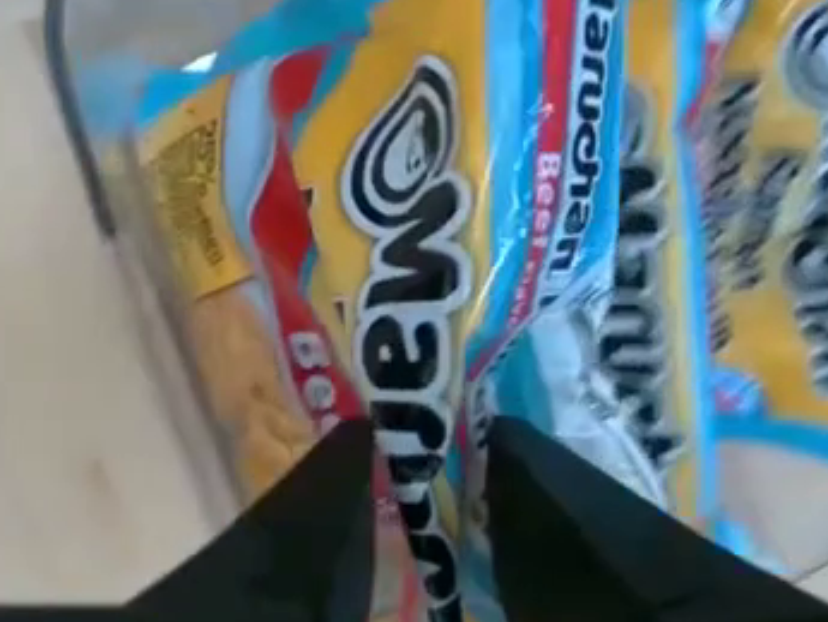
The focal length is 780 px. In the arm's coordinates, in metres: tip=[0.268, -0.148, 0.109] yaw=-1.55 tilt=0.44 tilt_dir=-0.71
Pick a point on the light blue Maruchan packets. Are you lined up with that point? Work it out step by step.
Light blue Maruchan packets: at (495, 243)
Where the gripper would land: (436, 451)
Error right in the picture ~ 0.000 m
Error up in the picture ~ 0.028 m
Picture right, in the arm's axes = (cos(yaw), sin(yaw)) = (cos(-1.55), sin(-1.55)) = (0.021, -1.000)
Picture up, in the arm's axes = (-sin(yaw), cos(yaw)) = (1.000, 0.021)
Move = error right * picture right + error up * picture up = 0.000 * (0.021, -1.000) + 0.028 * (1.000, 0.021) = (0.028, 0.001) m
New position = tip + move = (0.268, -0.148) + (0.028, 0.001) = (0.296, -0.147) m
Length of the move = sqrt(0.028**2 + 0.001**2) = 0.028 m
Lined up (within 0.02 m)? 0.028 >= 0.02, so no
